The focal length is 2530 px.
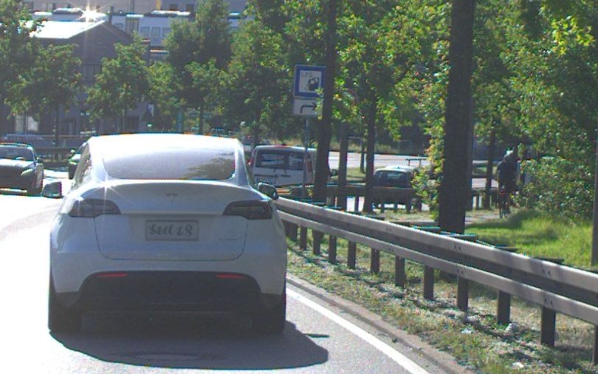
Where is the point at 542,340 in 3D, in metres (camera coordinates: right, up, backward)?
(1.84, -1.15, -19.14)

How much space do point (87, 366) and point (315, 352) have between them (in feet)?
7.20

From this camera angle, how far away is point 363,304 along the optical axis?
79.6 feet

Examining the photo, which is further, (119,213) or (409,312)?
(409,312)

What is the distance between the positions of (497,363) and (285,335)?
142 inches

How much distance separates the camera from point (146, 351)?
18.6 m

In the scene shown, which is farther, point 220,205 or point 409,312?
point 409,312

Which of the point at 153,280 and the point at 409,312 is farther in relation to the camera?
the point at 409,312

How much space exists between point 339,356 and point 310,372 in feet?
4.78

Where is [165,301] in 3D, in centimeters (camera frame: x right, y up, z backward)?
(-102, -86, -1919)

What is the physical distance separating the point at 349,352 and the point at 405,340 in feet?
4.08

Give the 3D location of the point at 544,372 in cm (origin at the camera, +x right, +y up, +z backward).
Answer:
(158, -118, -1625)

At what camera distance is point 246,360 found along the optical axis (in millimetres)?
17974

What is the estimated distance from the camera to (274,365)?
57.6 ft

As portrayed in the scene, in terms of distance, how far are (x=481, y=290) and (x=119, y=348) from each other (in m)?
4.97

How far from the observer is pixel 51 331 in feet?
66.2

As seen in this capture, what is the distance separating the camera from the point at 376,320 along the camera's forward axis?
22108 mm

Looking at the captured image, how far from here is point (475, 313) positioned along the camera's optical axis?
2195 cm

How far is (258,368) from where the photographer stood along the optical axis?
682 inches

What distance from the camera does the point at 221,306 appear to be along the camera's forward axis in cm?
1919

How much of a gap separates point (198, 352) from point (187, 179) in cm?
137
